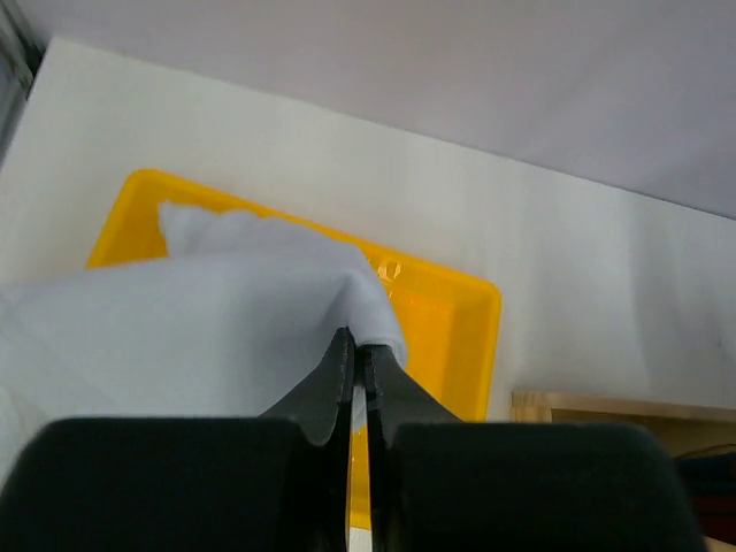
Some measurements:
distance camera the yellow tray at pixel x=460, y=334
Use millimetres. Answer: Maybe 483 mm.
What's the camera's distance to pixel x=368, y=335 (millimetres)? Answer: Around 134 mm.
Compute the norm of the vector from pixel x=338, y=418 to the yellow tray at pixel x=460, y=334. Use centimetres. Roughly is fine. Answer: ~42 cm
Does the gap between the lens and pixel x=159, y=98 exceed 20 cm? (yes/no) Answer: Yes
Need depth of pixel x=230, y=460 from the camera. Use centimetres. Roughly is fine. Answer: It's 3 cm away.
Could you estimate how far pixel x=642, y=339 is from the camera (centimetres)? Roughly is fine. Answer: About 57 cm from the camera.
